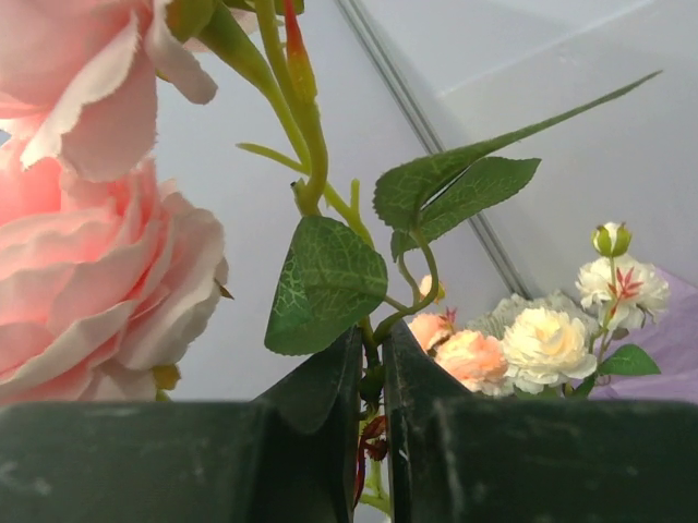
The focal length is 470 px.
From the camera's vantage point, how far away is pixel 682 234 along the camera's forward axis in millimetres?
705

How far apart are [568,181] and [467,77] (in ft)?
0.846

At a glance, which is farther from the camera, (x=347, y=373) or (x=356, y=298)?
(x=356, y=298)

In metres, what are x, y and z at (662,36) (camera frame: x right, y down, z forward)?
(0.393, -0.282, 0.562)

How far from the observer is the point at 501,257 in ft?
3.559

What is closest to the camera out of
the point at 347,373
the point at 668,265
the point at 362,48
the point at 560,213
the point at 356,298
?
the point at 347,373

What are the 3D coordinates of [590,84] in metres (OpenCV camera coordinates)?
(0.355, -0.260, 0.668)

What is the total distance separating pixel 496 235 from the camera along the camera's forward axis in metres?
1.067

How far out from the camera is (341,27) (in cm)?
92.5

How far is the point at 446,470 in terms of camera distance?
0.031 meters

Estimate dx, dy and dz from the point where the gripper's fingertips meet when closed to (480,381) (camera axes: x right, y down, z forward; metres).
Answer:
(0.120, 0.096, 0.296)

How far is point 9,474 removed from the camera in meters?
0.033

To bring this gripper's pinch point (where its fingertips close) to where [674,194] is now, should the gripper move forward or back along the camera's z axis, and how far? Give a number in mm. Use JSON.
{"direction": "forward", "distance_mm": 525}

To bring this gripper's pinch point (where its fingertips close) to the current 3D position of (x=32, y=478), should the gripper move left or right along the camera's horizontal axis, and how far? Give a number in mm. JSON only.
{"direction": "left", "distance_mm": 28}

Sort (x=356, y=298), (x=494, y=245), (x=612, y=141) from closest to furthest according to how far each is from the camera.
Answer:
(x=356, y=298) → (x=612, y=141) → (x=494, y=245)

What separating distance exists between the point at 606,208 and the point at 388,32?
52.1cm

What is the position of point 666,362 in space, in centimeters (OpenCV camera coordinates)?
(55.2, 17.5, 77.4)

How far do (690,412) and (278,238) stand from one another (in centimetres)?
85.0

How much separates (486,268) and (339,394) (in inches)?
41.78

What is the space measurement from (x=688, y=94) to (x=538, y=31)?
0.226m

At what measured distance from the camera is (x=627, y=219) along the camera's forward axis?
765 mm

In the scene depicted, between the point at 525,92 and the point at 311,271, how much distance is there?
2.512 ft

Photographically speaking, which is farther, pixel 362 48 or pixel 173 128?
pixel 362 48

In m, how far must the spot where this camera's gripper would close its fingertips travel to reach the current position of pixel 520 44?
0.716

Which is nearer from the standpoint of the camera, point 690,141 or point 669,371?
point 690,141

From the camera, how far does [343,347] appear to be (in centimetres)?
11.0

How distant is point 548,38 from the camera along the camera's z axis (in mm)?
676
